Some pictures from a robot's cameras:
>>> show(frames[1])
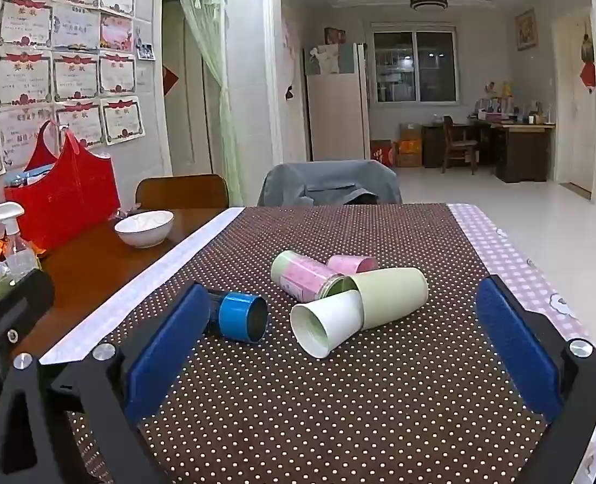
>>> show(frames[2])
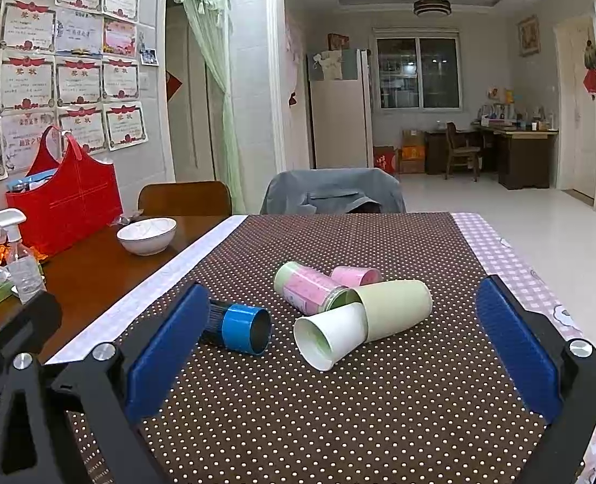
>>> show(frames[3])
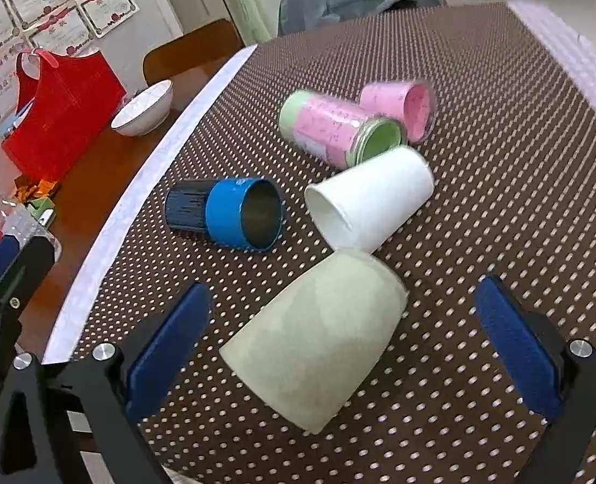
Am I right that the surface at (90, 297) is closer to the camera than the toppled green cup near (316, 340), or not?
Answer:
No
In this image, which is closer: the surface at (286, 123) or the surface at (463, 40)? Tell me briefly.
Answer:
The surface at (286, 123) is nearer the lens.
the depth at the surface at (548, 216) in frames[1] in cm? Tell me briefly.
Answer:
Looks like 230.6 cm.
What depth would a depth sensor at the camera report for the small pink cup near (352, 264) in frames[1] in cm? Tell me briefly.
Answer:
Approximately 50.4 cm.
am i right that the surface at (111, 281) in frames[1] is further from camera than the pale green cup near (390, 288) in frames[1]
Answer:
Yes
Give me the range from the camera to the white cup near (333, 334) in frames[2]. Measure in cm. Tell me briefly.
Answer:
Around 37.8 cm.
